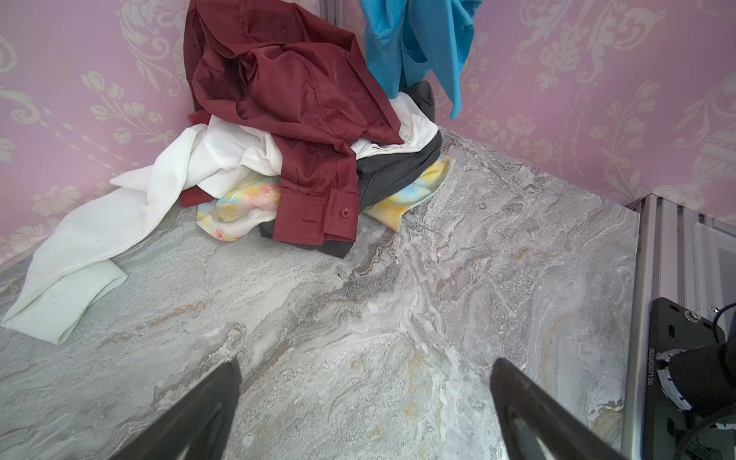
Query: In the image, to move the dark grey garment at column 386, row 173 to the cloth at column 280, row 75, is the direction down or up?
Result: up
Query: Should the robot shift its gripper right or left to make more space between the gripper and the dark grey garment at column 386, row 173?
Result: left
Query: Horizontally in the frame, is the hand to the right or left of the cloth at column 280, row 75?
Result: right
